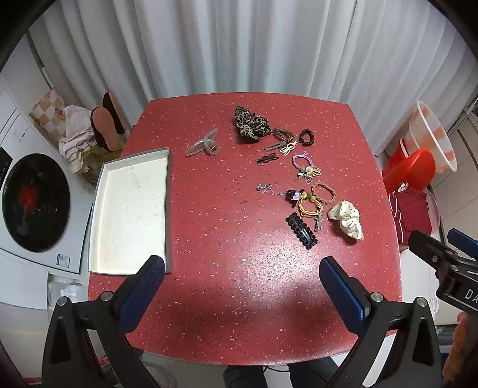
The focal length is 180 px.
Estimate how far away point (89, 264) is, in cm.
28.9
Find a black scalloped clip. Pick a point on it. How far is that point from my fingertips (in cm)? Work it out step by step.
Where the fingertips would meet: at (240, 252), depth: about 13.1 cm
Black scalloped clip: at (301, 230), depth: about 35.0 cm
Forward = object depth - fingertip depth = 35.0 - 13.1 = 21.9 cm
Right of the fingertips: about 11.9 cm
Down from the fingertips: about 1.8 cm
Distance = sqrt(forward^2 + right^2 + down^2) = sqrt(21.9^2 + 11.9^2 + 1.8^2) = 25.0 cm
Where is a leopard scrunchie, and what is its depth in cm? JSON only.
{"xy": [251, 124], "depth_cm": 43.3}
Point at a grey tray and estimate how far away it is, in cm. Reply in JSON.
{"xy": [131, 209], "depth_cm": 37.2}
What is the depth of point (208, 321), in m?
0.286
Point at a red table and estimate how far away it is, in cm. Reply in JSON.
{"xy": [239, 283], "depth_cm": 31.6}
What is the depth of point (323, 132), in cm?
47.3
